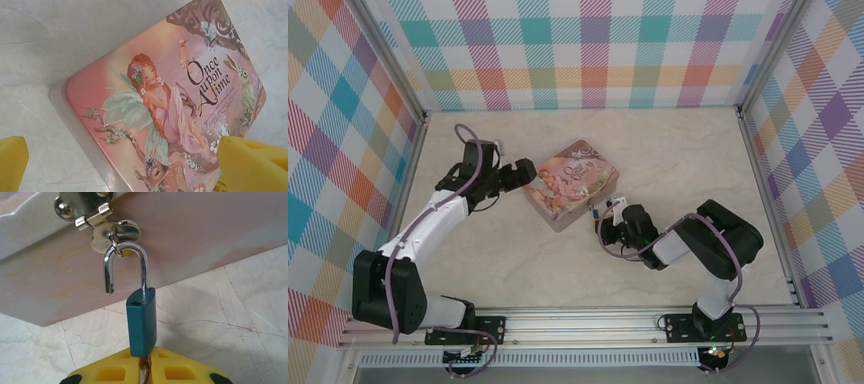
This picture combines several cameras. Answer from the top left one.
### Which side of the fingers is the tin seen at column 165, row 101 on, and how far over?
A: right 4.2 cm
B: left 4.2 cm
A: right 4.2 cm

### How deep is the tin seen at column 165, row 101 relative to the fingertips, in the gripper's pointing direction?
A: 16.1 cm
B: 9.5 cm
B: 9.5 cm

